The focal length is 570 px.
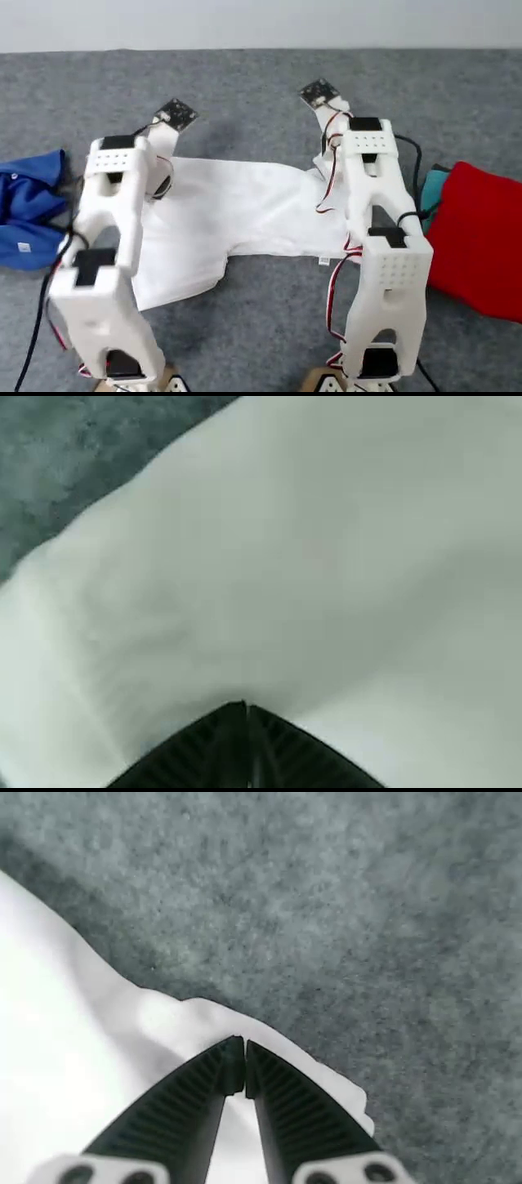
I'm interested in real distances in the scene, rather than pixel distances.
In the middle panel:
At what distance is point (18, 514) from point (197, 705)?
6.4cm

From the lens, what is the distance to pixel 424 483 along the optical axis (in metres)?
0.13

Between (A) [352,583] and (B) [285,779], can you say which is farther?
(A) [352,583]

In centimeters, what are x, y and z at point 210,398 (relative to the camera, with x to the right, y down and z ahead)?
(-1.1, -4.4, 13.2)

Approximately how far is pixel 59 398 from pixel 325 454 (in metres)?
0.06

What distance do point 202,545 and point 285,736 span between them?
5.0 centimetres

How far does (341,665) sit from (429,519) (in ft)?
0.14

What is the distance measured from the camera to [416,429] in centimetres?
12.7

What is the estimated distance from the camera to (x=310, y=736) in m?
0.13

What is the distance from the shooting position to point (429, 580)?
0.429ft

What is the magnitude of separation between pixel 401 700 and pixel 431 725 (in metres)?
0.01

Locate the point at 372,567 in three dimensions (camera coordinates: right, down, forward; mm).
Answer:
(26, -6, 133)

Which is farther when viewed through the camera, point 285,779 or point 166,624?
point 166,624

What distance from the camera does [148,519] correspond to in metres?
0.14

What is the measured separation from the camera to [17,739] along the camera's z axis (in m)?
0.15

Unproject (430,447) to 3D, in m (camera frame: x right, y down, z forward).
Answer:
(0.037, -0.032, 0.127)

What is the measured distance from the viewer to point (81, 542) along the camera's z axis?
0.14m

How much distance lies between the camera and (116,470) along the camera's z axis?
137mm

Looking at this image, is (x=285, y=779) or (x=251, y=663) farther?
(x=251, y=663)

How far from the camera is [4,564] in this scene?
0.14 m
